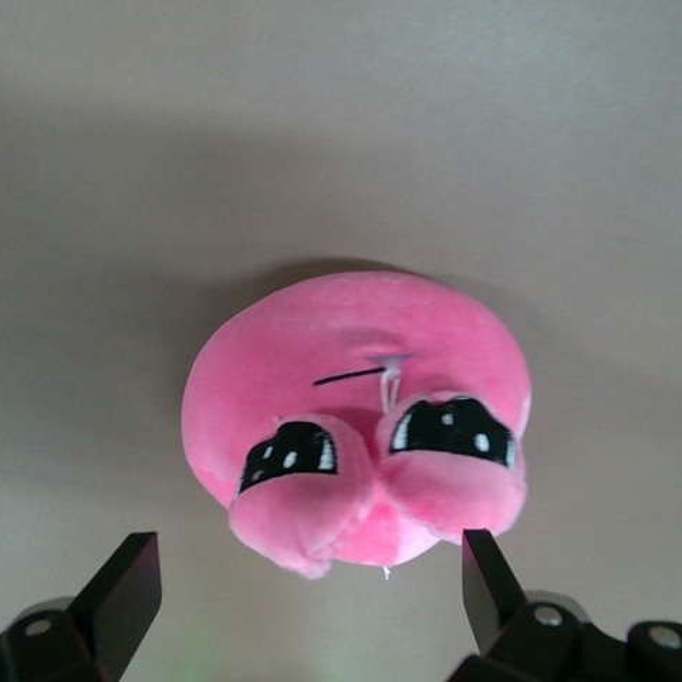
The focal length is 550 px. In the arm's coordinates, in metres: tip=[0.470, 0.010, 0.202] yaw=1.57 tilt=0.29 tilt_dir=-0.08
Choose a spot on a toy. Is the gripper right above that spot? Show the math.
Toy: at (358, 405)
Going straight down, the gripper lands at: (316, 489)
Offset right in the image ≈ 0.014 m
Offset up in the image ≈ 0.006 m
Image right, in the arm's axes = (cos(yaw), sin(yaw)) = (cos(1.57), sin(1.57)) = (0.001, 1.000)
Image up, in the arm's axes = (-sin(yaw), cos(yaw)) = (-1.000, 0.001)
Move = offset right * image right + offset up * image up = 0.014 * (0.001, 1.000) + 0.006 * (-1.000, 0.001) = (-0.006, 0.014) m
New position = tip + move = (0.470, 0.010) + (-0.006, 0.014) = (0.464, 0.024) m
Distance to move = sqrt((-0.006)^2 + 0.014^2) = 0.015 m
Lined up (within 0.02 m)? 0.015 < 0.02, so yes
